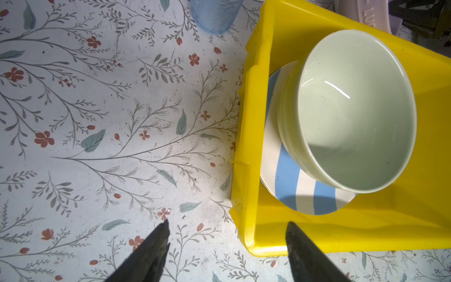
State whether the blue tumbler appears left or right of the gripper.
(A) right (B) left
-> (B) left
L/R offset to the blue-white striped plate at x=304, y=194 from the tips?
(A) 109 mm to the right (B) 109 mm to the left
-> (A) 109 mm to the right
Distance the end effector must still advance to draw level with the blue-white striped plate?
(A) 177 mm (B) 56 mm (C) 314 mm (D) 99 mm
-> (D) 99 mm
How far is the blue tumbler beyond where the jaws currently end, along the gripper axis?
(A) 188 mm (B) 108 mm
-> (A) 188 mm
In camera terms, does the TCP go up or down to point at the blue tumbler?
(A) up (B) down
-> (A) up
